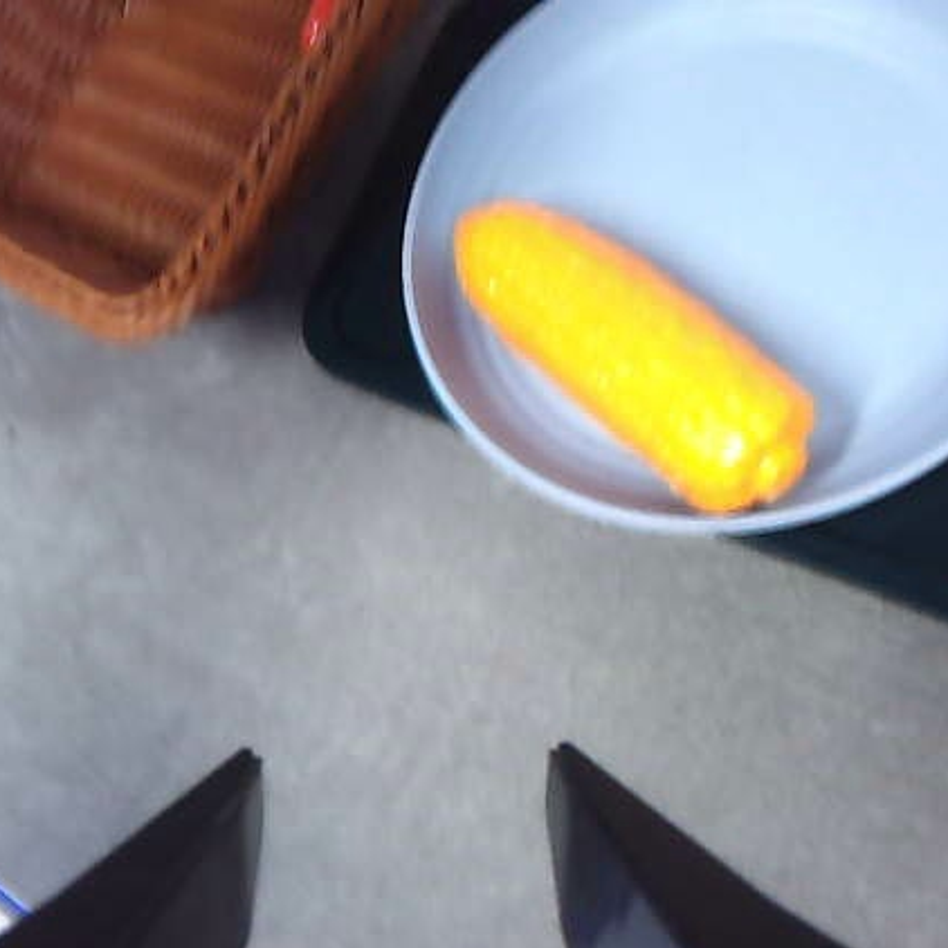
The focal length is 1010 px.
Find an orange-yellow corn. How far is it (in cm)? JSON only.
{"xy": [634, 358], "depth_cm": 28.7}
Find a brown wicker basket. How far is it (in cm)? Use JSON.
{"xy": [93, 158], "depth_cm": 43.2}
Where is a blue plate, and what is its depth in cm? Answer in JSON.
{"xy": [877, 158], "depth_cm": 31.5}
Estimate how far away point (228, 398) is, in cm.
38.9
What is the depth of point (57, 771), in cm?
37.4
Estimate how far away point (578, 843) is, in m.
0.10
